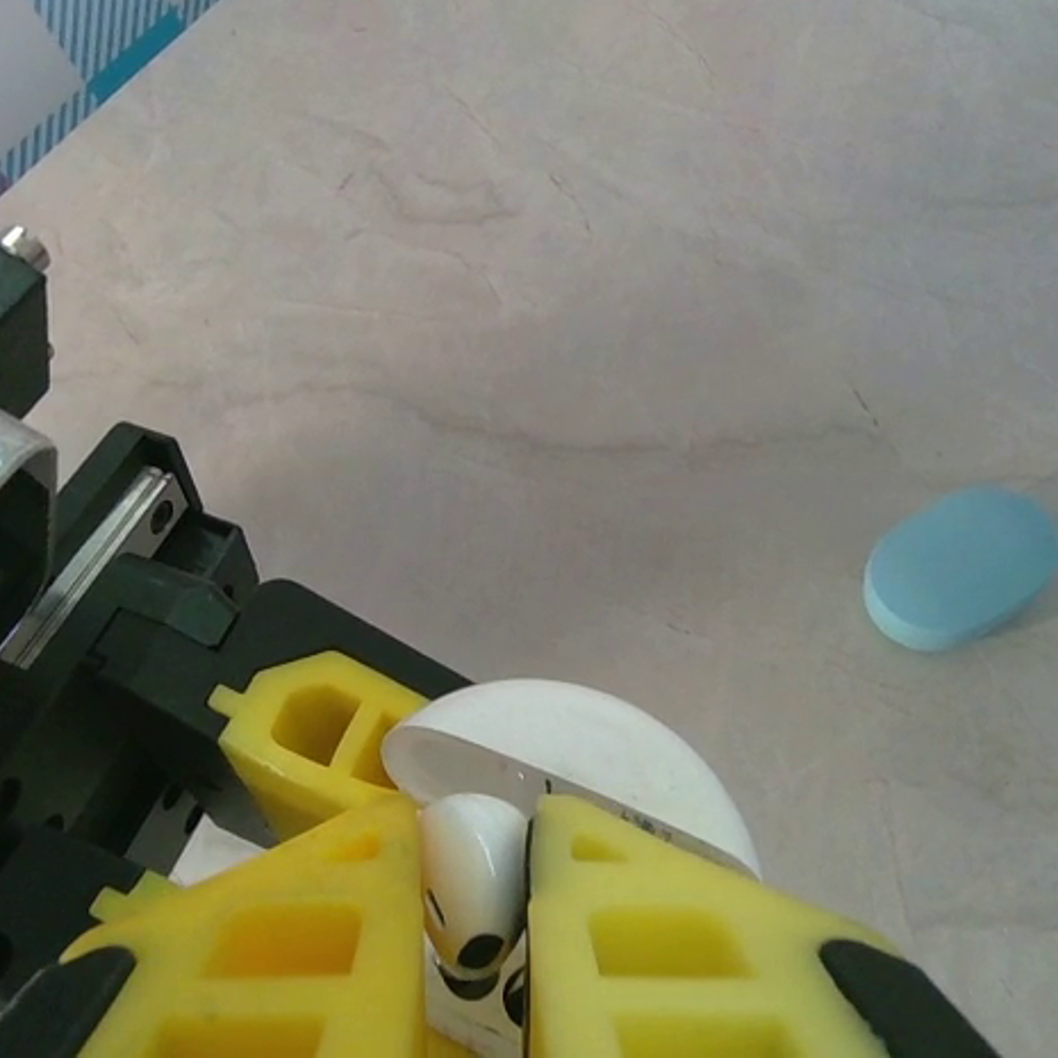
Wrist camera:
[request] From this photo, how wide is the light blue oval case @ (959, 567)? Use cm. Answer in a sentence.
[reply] The true width of the light blue oval case @ (959, 567) is 4.1 cm.
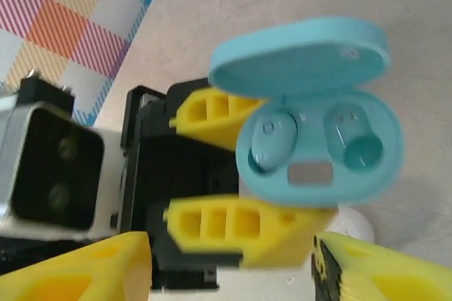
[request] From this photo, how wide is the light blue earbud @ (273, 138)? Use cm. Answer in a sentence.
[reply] The true width of the light blue earbud @ (273, 138) is 1.5 cm.
